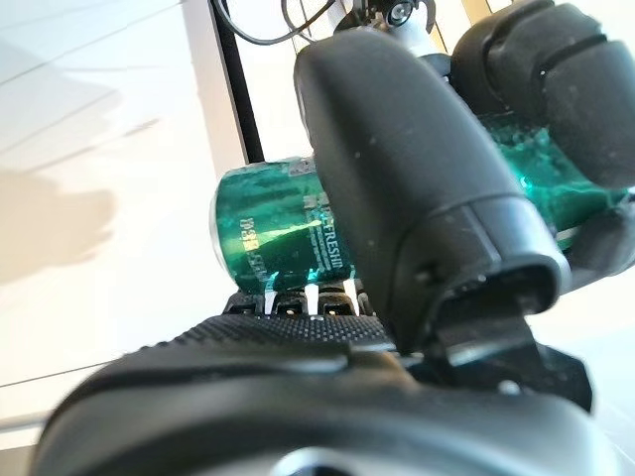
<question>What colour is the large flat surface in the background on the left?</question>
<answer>white or off-white</answer>
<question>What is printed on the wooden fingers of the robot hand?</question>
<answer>The robot hand's fingers aren't wooden; they look like black plastic or rubber.</answer>
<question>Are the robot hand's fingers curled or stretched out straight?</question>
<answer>curled</answer>
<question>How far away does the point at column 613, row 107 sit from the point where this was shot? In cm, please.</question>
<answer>8.0</answer>
